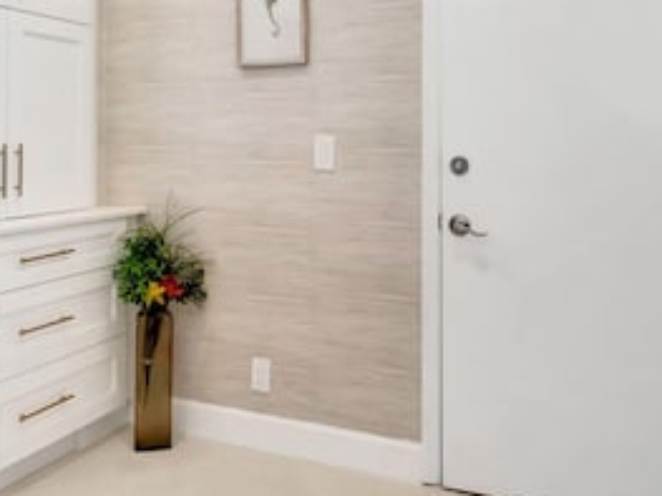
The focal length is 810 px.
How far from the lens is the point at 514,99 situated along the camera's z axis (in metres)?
2.59

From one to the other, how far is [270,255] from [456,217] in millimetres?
724

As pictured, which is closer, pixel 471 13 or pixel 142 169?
pixel 471 13

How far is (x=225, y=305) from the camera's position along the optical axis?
10.2 ft

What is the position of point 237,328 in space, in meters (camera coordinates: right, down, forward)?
(-0.36, 0.30, 3.11)

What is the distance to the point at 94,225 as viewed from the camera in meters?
2.94

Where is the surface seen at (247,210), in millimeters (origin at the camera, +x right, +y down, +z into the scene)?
(-317, -149, 3041)

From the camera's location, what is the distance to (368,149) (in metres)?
2.83

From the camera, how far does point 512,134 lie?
260 centimetres

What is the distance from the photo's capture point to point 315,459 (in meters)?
3.02

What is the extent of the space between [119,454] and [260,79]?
148 centimetres

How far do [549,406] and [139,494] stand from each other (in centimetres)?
136

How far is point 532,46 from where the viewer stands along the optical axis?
8.35 feet

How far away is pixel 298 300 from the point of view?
3.00m

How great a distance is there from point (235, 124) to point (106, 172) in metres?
0.62

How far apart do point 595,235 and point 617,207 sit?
108 millimetres

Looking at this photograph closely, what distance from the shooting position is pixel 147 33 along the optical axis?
122 inches

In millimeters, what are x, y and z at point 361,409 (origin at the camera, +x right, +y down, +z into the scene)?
(100, 555, 2945)

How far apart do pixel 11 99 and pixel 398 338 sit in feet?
5.18

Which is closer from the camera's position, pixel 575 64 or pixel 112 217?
pixel 575 64
